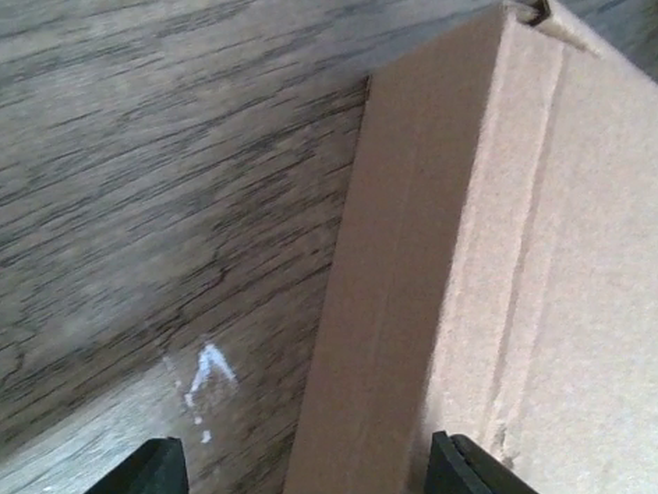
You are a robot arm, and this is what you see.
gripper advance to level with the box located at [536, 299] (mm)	20
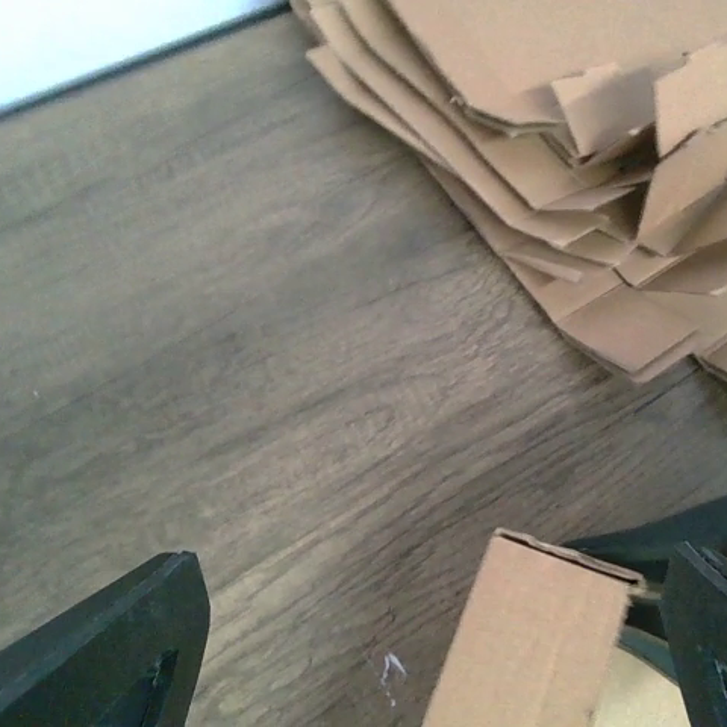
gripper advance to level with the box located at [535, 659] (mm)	62
